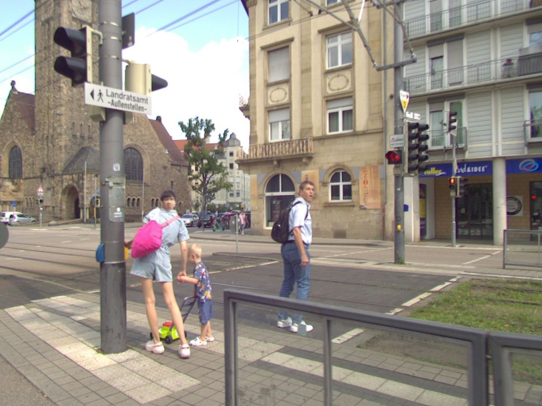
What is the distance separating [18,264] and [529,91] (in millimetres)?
21406

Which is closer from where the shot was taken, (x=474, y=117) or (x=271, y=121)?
(x=474, y=117)

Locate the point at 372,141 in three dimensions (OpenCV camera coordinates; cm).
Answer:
(519, -313, 2428)

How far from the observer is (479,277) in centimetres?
994

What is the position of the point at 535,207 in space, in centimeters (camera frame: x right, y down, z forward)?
(1323, 21, 2461)

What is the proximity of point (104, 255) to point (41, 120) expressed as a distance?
5632cm

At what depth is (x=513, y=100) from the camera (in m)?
21.3

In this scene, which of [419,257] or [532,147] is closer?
[419,257]

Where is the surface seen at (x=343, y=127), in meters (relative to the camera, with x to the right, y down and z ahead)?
(3.97, -4.12, 25.76)

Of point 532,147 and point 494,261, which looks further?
point 532,147

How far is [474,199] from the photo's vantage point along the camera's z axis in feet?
104

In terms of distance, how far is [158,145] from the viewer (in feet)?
252

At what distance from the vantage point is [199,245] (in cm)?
472

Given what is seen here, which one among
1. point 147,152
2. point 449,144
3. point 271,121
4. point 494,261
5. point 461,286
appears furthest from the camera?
point 147,152

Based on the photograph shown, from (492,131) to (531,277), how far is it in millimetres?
13902

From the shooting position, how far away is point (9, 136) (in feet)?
219

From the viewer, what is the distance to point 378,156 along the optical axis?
79.2 feet

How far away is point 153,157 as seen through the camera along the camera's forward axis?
2980 inches

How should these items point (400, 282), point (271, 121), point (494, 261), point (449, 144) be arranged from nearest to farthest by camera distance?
point (400, 282) < point (494, 261) < point (449, 144) < point (271, 121)

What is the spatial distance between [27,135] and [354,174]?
57.4 metres

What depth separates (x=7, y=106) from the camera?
67.1 metres

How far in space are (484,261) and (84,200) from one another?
52155mm

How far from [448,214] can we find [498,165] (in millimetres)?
3493
